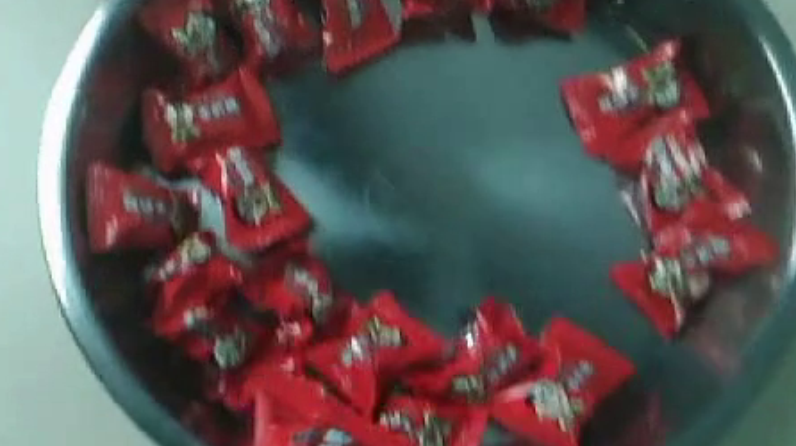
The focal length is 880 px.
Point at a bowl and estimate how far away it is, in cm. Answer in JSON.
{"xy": [439, 168], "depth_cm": 29.9}
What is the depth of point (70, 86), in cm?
27.2
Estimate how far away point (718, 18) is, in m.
0.277
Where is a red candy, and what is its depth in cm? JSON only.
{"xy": [229, 113], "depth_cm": 29.5}
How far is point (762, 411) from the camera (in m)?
0.277
